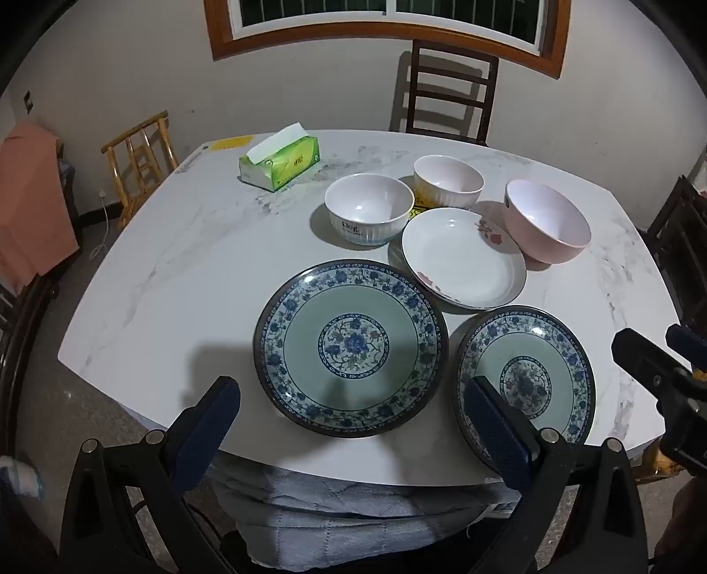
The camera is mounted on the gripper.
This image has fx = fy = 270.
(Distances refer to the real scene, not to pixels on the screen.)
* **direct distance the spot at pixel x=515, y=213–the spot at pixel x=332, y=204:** 242 mm
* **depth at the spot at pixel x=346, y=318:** 296 mm
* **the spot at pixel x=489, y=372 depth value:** 255 mm
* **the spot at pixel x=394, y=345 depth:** 277 mm
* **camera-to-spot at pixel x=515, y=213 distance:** 295 mm
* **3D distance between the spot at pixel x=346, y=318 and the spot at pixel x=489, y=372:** 167 mm
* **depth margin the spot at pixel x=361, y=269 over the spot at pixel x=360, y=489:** 95 mm
